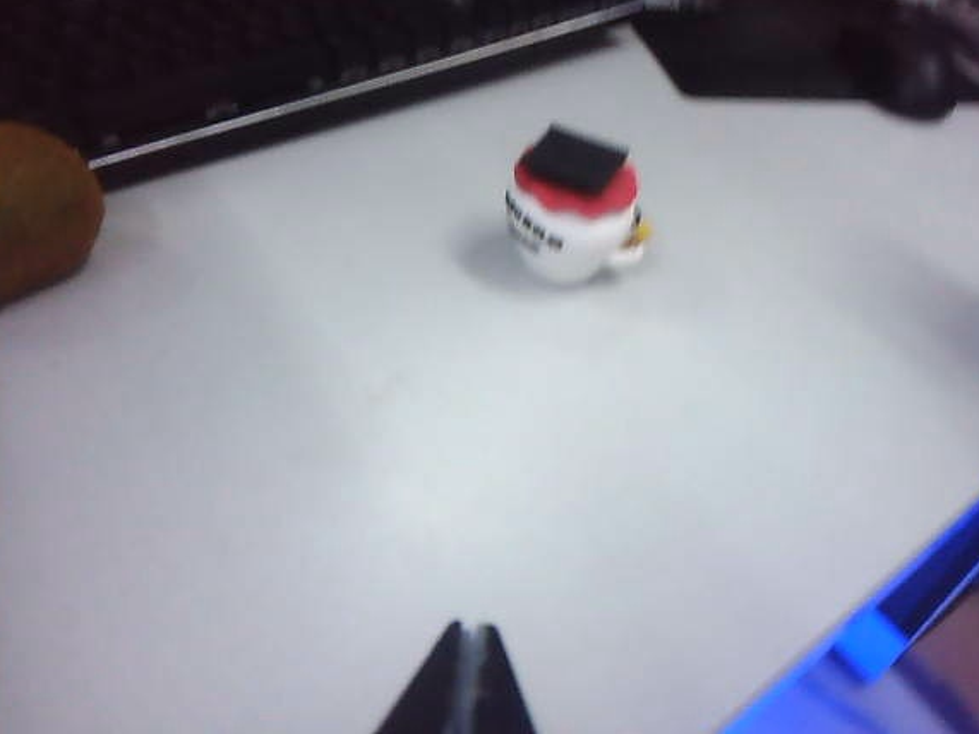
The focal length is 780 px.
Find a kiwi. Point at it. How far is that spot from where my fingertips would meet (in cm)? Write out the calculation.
Where the fingertips would meet: at (471, 636), depth: about 9.5 cm
Kiwi: at (36, 213), depth: about 26.9 cm
Ahead = object depth - fingertip depth = 26.9 - 9.5 = 17.4 cm
Right of the fingertips: about -16.7 cm
Down from the fingertips: about -7.6 cm
Total distance = sqrt(ahead^2 + right^2 + down^2) = sqrt(17.4^2 + (-16.7)^2 + (-7.6)^2) = 25.3 cm
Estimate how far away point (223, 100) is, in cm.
36.2
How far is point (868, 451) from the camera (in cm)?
28.5
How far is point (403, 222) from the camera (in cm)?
35.5
